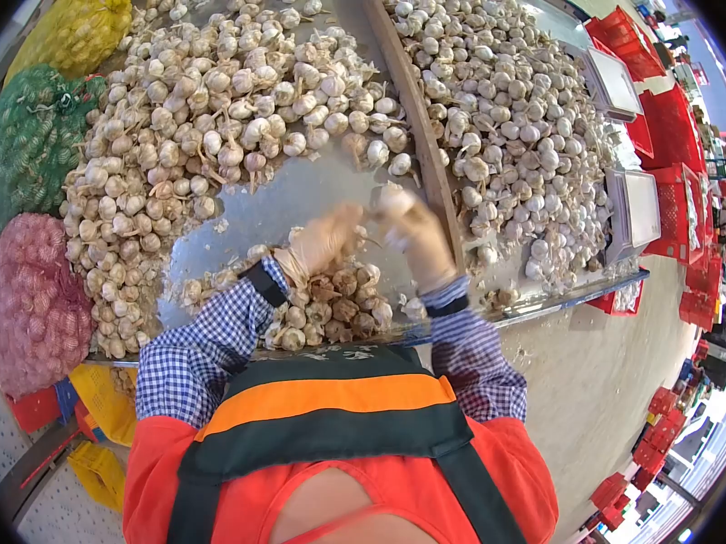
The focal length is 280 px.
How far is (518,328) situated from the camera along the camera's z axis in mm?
1840

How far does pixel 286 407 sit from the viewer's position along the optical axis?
0.215 metres

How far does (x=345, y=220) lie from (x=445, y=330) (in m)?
0.217

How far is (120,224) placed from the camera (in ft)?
1.320

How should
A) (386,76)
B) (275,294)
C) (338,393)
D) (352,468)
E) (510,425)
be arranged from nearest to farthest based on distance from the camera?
(352,468)
(338,393)
(510,425)
(275,294)
(386,76)

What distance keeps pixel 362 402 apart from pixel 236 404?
115 millimetres

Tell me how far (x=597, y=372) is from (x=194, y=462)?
3.091 metres

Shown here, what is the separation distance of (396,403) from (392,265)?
1.211 feet

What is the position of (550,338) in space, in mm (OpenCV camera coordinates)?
(1534, 543, 1869)

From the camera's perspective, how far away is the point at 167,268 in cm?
51.9

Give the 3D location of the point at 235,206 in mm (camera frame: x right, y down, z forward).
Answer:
(-261, -135, 519)

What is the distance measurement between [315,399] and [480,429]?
0.538 ft

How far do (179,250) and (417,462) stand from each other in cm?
59.3

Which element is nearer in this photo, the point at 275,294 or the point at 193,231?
the point at 275,294

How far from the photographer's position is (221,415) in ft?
0.678

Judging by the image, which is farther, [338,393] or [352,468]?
[338,393]

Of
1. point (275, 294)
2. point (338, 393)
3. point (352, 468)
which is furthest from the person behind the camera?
point (275, 294)

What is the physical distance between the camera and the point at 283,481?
0.517 feet

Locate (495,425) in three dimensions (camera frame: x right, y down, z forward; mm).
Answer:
(165, 188, 278)

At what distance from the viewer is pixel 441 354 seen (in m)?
0.413

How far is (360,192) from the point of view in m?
0.549

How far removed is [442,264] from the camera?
1.282ft
